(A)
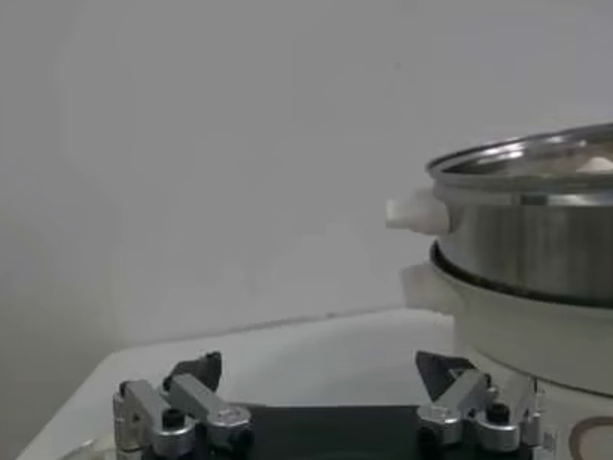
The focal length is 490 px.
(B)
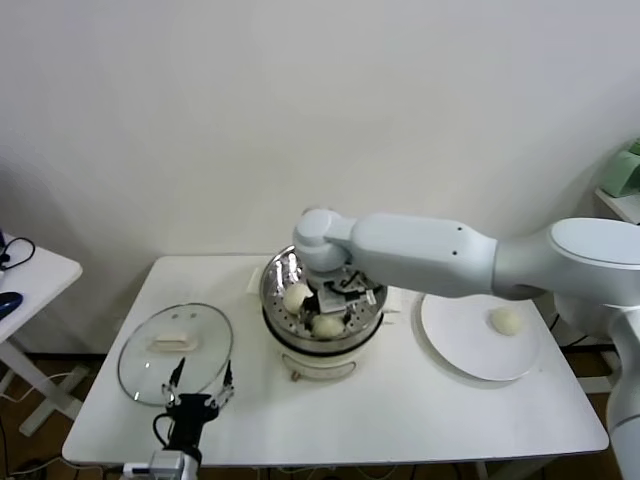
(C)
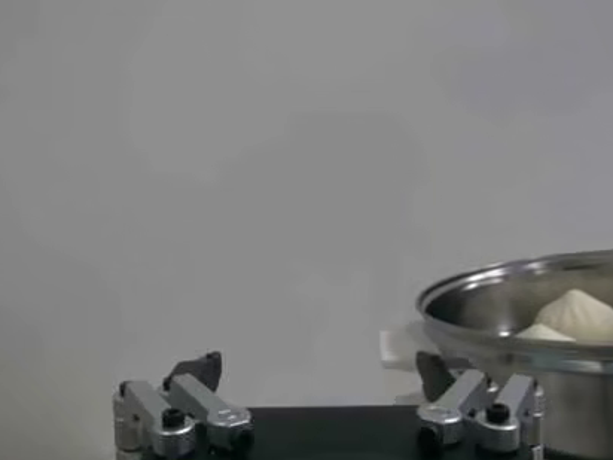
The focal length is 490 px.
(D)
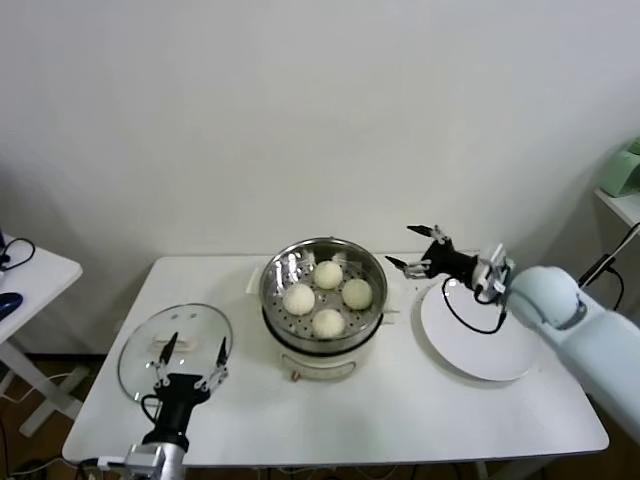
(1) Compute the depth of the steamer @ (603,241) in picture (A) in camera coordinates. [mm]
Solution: 256
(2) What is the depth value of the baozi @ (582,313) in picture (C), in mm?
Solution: 398
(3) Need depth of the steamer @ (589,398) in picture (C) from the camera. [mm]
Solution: 266
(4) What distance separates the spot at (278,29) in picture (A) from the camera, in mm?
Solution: 621
